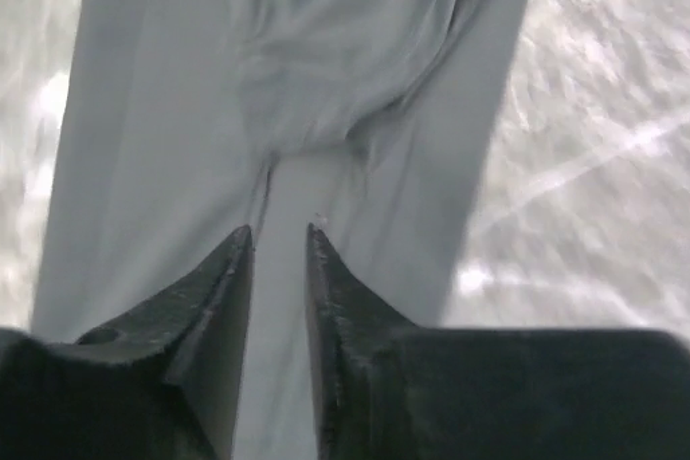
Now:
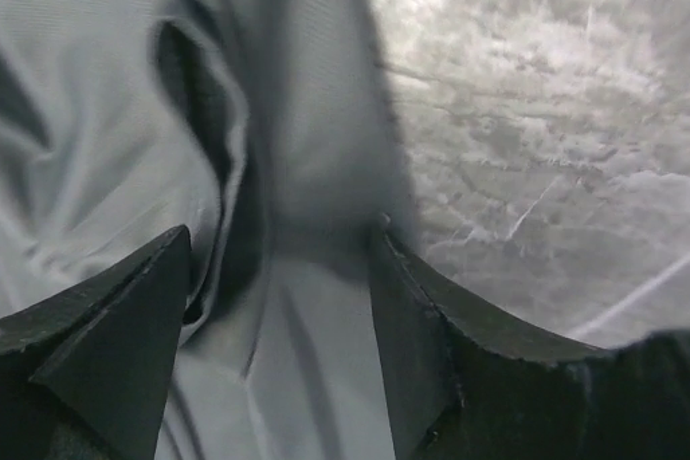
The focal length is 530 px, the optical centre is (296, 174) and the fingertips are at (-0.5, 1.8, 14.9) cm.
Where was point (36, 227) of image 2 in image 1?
[258, 24]
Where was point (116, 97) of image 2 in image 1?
out of view
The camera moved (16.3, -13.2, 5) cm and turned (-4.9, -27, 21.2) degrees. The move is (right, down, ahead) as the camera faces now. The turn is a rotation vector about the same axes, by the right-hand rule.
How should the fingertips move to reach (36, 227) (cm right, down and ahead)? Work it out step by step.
Match in image 1: (258, 24)
Lens distortion: small
Without the rotation = (258, 24) rotated by (4.9, 27, -21.2) degrees = (448, -58)
Parallax in x = 448 - 36 = 412 px
Pixels from centre = 448 - 296 = 152 px
Depth = (focal length * move right - pixels from centre * move ahead) / parallax = (530 * 16.3 - 152 * 5) / 412 = (8639 - 760) / 412 = 7879 / 412 = 19.1 cm
Right of the camera = (x - centre x) * depth / focal length = (36 - 296) * 19.1 / 530 = -9.4 cm
Down from the camera = (y - centre y) * depth / focal length = (227 - 174) * 19.1 / 530 = 1.9 cm
From the fingertips = (right, down, depth) - fingertips = (-9.4, 1.9, 19.1) - (-0.5, 1.8, 14.9) = (-8.9, 0.1, 4.2) cm
Would closing now pinch that exact spot? no
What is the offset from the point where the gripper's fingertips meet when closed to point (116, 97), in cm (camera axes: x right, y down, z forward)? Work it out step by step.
Match in image 1: out of view, so can't triangulate
Estimated depth: about 16.7 cm
Right of the camera = (x - centre x) * depth / focal length = (116 - 296) * 16.7 / 530 = -5.7 cm
Down from the camera = (y - centre y) * depth / focal length = (97 - 174) * 16.7 / 530 = -2.4 cm
From the fingertips = (right, down, depth) - fingertips = (-5.7, -2.4, 16.7) - (-0.5, 1.8, 14.9) = (-5.2, -4.2, 1.8) cm
Would closing now pinch that exact spot? no
